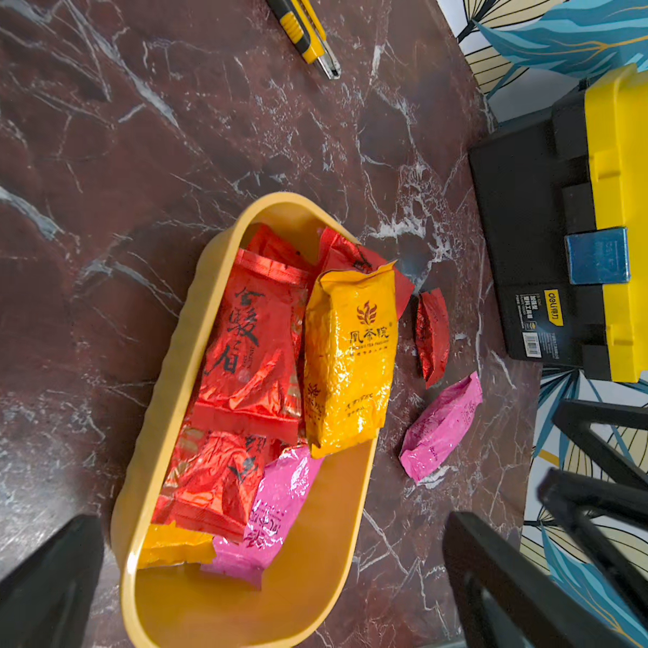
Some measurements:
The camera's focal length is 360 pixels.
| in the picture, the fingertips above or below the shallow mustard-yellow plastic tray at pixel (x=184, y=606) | Above |
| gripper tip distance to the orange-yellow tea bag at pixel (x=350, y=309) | 13 cm |
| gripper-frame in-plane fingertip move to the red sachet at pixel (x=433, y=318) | 18 cm to the right, 9 cm down |
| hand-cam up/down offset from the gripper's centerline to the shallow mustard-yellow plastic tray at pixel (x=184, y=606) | 14 cm down |
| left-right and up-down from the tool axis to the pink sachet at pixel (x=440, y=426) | 19 cm to the right, 19 cm down |
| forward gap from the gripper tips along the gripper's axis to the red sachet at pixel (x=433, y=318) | 30 cm |
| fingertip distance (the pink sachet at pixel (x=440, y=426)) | 37 cm |
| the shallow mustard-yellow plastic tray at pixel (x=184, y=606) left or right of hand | Left |
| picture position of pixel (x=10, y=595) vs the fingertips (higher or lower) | Lower |
